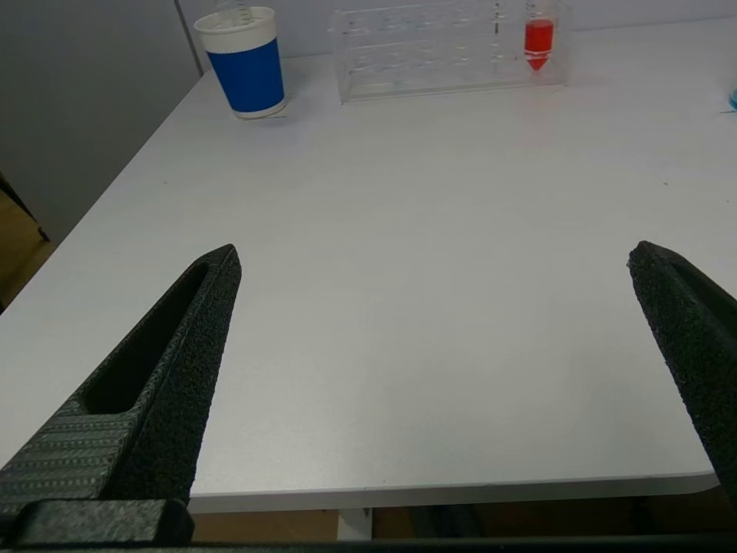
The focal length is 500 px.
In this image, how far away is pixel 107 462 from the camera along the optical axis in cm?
6.8

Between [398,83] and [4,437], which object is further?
[398,83]

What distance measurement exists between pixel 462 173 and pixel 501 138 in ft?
0.217

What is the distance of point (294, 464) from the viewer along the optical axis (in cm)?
23.1

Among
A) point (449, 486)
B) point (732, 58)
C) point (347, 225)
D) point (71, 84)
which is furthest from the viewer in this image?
point (71, 84)

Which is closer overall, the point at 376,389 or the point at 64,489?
the point at 64,489

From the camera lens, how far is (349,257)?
1.099ft

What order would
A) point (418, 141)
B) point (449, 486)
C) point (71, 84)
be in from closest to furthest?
point (449, 486) → point (418, 141) → point (71, 84)

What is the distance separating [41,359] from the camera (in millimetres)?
307

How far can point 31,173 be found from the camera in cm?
93.7

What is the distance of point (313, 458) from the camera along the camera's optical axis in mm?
232

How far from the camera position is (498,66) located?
1.673 feet

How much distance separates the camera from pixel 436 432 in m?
0.231

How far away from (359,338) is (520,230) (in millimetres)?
135

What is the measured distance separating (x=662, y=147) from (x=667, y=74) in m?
0.154

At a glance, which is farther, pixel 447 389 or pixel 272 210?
pixel 272 210

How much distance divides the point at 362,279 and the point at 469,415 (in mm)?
117

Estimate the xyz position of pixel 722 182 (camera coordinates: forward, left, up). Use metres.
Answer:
(0.337, -0.255, 0.068)

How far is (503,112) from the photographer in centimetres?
46.1

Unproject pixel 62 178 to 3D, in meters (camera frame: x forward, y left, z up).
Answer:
(0.935, 0.556, 0.179)

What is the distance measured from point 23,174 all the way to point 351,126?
768 millimetres

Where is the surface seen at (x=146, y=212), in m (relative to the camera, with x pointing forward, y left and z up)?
(0.418, 0.181, 0.053)

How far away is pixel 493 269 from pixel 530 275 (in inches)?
0.90
